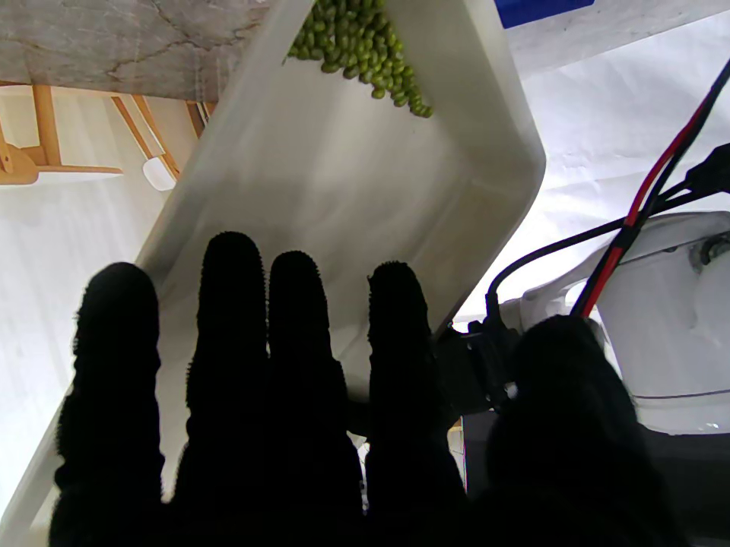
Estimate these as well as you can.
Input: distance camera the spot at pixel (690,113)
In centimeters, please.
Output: 146
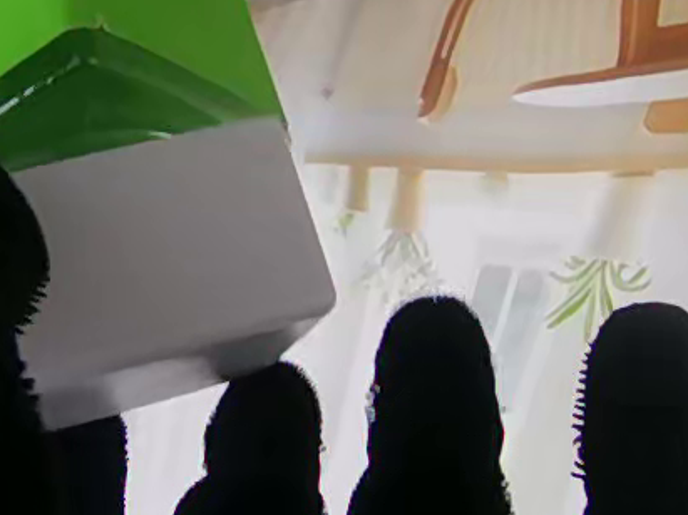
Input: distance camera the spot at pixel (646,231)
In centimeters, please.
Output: 55
